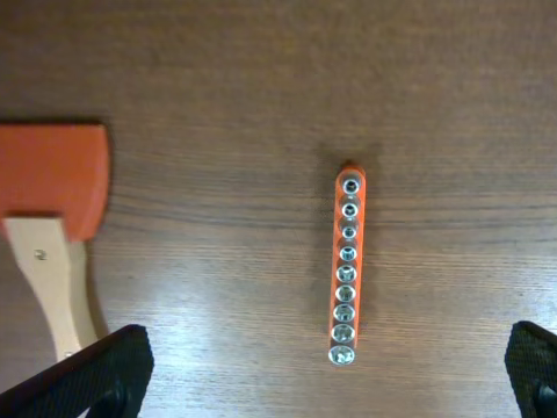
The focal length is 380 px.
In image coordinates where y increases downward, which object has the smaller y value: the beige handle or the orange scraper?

The orange scraper

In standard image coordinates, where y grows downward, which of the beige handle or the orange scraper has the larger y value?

The beige handle

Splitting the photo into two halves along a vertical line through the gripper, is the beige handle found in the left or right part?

Left

